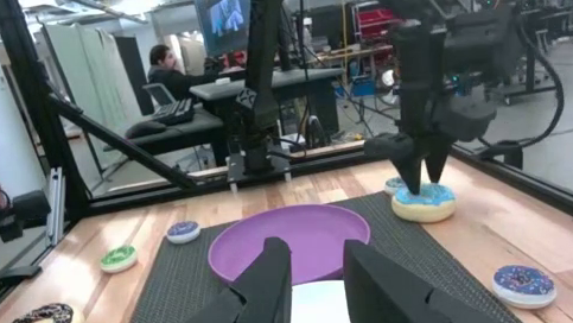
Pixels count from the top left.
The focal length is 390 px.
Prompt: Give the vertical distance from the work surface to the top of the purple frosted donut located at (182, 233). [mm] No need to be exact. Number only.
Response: 16

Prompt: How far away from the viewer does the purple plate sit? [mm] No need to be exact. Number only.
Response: 508

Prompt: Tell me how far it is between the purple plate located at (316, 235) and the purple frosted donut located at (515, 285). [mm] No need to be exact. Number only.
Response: 233

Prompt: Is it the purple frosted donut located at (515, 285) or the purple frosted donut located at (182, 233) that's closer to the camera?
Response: purple frosted donut located at (515, 285)

